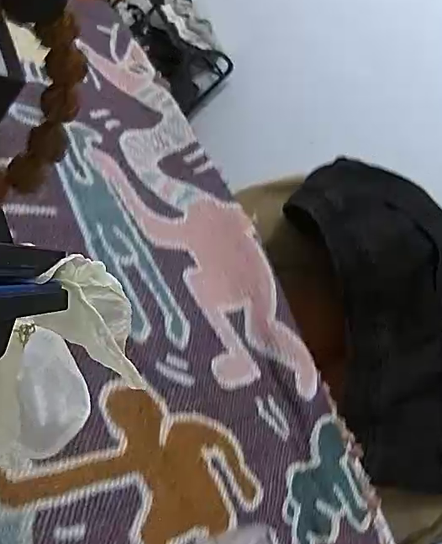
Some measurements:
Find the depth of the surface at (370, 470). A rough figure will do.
52 centimeters

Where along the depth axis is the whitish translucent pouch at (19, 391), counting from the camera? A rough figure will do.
15 centimeters

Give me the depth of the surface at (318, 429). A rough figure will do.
41 centimeters

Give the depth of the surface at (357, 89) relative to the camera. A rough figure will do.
169 centimeters

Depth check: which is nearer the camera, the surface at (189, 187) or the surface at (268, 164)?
the surface at (189, 187)

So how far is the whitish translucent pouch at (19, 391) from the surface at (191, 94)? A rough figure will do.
199 centimeters

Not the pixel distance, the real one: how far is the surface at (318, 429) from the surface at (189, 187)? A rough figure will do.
26 centimeters

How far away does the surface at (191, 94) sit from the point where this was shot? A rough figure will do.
199 centimeters

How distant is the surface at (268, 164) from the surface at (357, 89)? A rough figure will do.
44 centimeters

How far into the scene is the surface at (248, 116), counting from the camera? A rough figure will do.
195 centimeters

